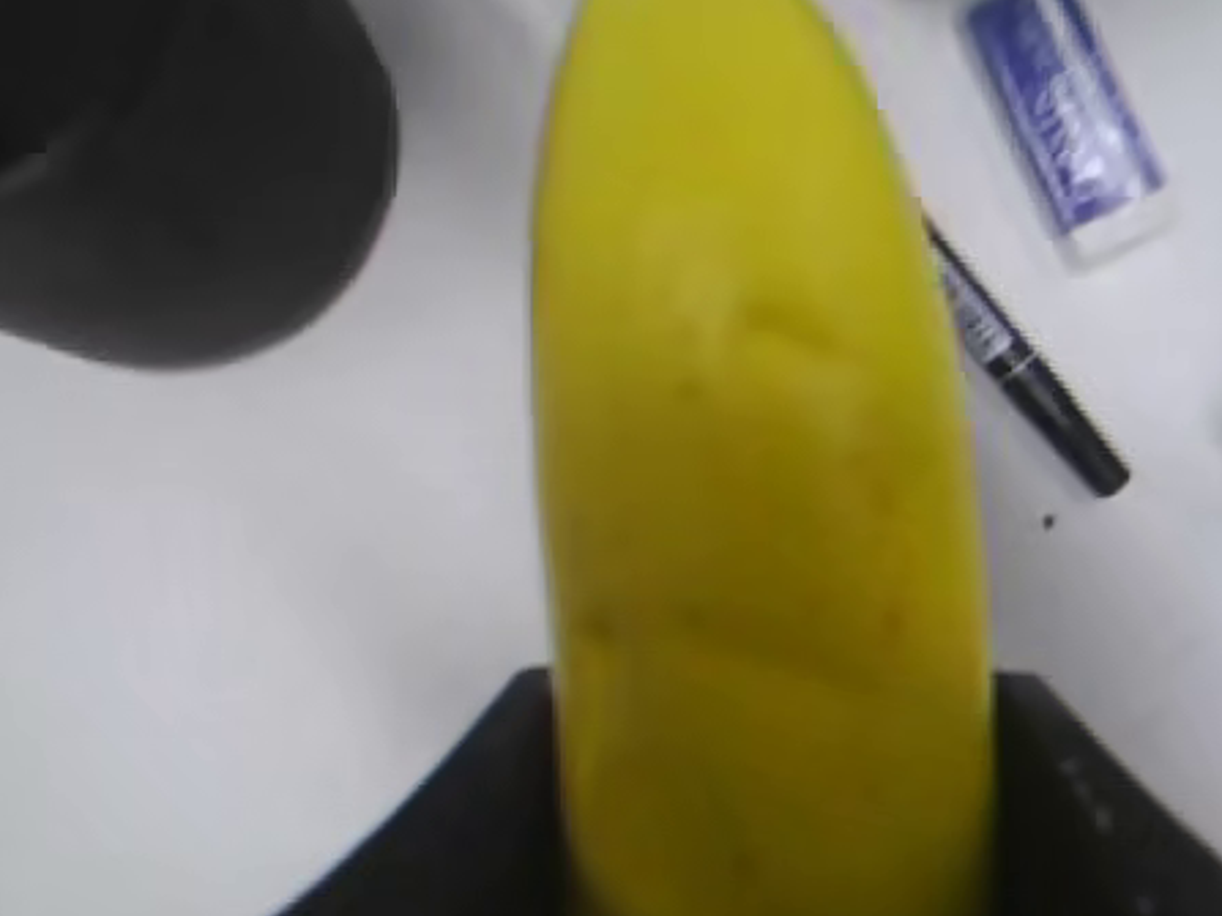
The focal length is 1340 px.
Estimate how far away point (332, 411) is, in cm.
22.2
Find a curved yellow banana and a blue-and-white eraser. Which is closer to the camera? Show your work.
Curved yellow banana: pixel (761, 512), depth: about 8.8 cm
Blue-and-white eraser: pixel (1089, 157), depth: about 22.3 cm
Comparison: 8.8 < 22.3
Closer: curved yellow banana
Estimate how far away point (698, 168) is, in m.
0.092
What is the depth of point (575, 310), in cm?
9.4
